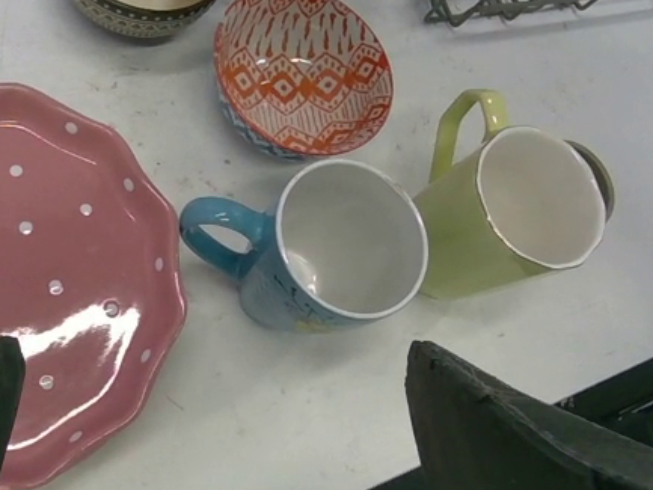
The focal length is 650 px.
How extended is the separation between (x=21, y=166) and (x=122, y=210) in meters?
0.055

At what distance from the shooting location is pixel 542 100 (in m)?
0.566

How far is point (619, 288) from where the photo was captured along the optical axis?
537mm

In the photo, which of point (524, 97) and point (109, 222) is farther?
point (524, 97)

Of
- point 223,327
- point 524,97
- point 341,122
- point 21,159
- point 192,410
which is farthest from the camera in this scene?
point 524,97

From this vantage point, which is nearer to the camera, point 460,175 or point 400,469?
point 460,175

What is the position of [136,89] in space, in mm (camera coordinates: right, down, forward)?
(-122, -100, 410)

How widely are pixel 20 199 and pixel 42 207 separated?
0.45 inches

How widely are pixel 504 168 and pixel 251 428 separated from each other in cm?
20.9

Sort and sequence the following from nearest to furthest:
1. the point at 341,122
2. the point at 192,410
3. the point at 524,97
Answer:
the point at 192,410 → the point at 341,122 → the point at 524,97

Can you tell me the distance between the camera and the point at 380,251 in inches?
14.21

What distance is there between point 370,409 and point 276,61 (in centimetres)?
23.8

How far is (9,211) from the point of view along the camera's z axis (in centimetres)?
30.3

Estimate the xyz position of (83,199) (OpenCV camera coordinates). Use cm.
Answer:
(-12.3, -2.3, 31.8)

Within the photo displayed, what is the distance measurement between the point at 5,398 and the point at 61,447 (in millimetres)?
165

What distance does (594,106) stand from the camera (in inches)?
23.27

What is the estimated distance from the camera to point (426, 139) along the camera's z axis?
19.69 inches

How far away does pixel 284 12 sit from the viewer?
0.429m

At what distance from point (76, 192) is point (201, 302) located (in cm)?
10.5

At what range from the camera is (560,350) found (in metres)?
0.494

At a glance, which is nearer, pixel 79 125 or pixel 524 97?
pixel 79 125

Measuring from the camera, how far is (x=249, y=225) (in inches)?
12.37

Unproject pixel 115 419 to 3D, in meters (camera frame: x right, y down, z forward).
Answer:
(-0.096, 0.080, 0.284)
